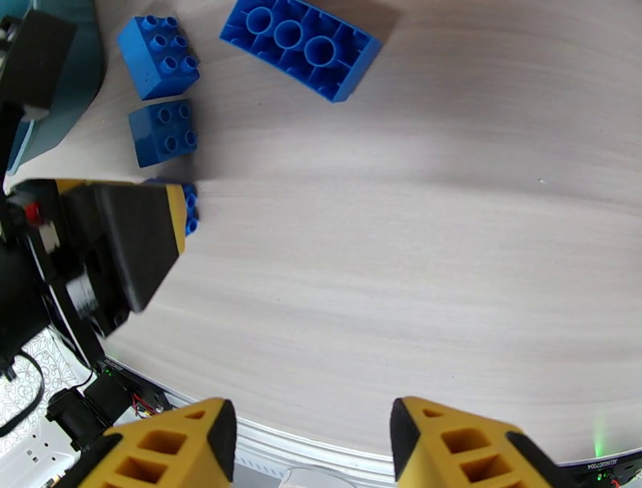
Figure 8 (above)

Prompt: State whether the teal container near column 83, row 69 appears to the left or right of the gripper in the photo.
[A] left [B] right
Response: [A] left

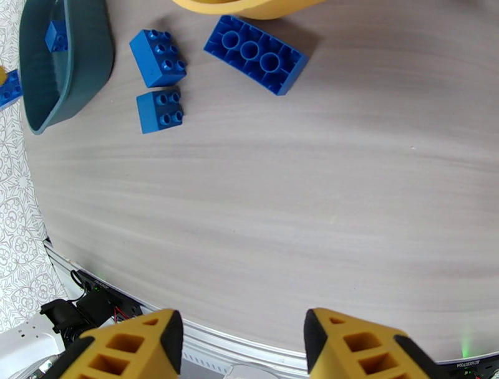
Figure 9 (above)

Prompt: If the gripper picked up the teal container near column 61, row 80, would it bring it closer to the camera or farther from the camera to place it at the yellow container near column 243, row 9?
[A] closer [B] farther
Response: [A] closer

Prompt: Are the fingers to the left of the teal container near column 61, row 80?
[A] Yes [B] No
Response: [B] No

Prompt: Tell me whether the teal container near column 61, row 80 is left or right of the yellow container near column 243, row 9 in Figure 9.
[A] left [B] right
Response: [A] left

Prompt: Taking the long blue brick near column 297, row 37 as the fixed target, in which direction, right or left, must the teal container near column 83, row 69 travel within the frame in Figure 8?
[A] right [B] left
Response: [A] right

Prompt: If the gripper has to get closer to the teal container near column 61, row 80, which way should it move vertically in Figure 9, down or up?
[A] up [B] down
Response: [A] up

